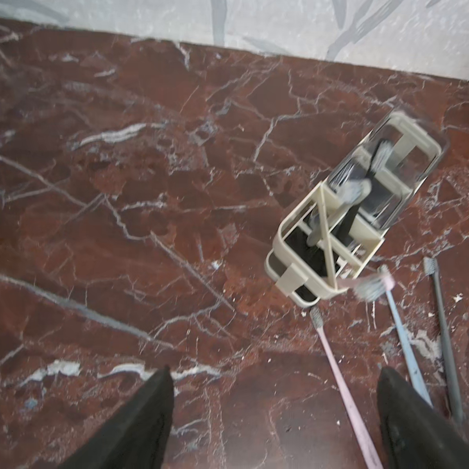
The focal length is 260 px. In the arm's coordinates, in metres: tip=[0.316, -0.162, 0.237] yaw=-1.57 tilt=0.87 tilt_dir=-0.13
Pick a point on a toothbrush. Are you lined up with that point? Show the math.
Toothbrush: pixel (352, 409)
Going straight down, the gripper lands at: (243, 358)
Gap right in the picture ≈ 0.123 m
Gap up in the picture ≈ -0.049 m
Picture right, in the arm's axes = (cos(yaw), sin(yaw)) = (cos(-1.57), sin(-1.57)) = (0.001, -1.000)
Picture up, in the arm's axes = (-sin(yaw), cos(yaw)) = (1.000, 0.001)
Move = gap right × picture right + gap up × picture up = 0.123 × (0.001, -1.000) + (-0.049) × (1.000, 0.001) = (-0.049, -0.123) m
Goal = tip + move = (0.316, -0.162) + (-0.049, -0.123) = (0.267, -0.285) m
Length of the move = √((-0.049)² + (-0.123)²) = 0.132 m
Lined up (within 0.02 m)? 0.132 ≥ 0.02, so no
